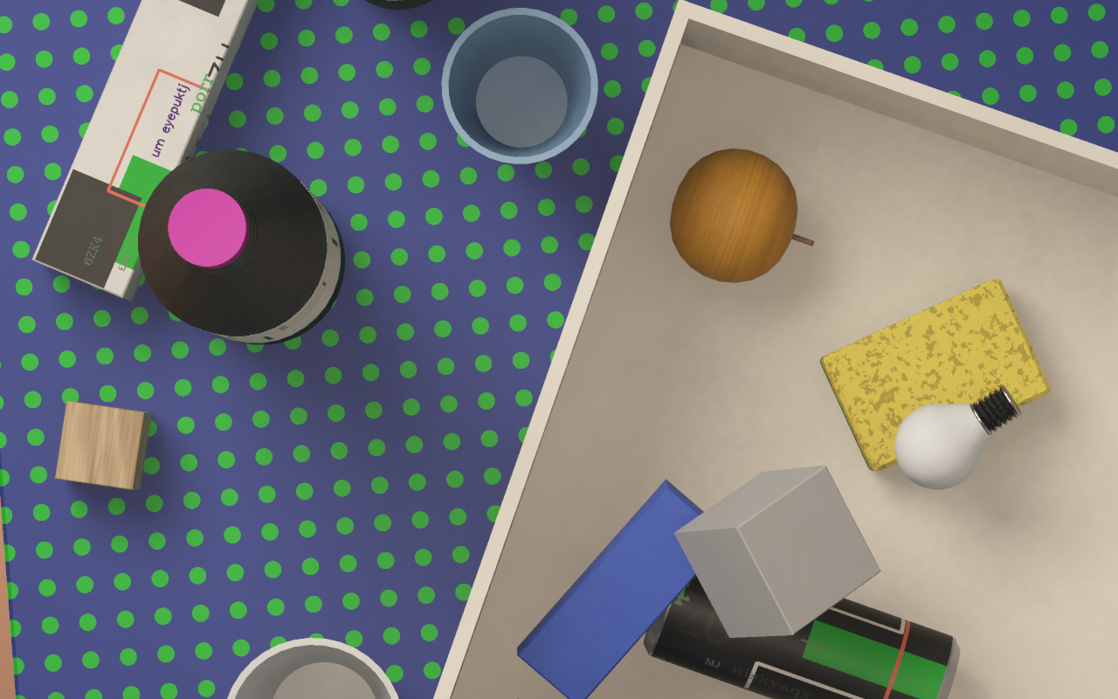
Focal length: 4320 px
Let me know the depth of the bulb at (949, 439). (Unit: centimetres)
189

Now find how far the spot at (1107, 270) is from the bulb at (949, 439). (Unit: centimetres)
13

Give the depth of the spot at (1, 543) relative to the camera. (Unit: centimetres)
264

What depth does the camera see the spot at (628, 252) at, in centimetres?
196

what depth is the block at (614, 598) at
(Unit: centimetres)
188

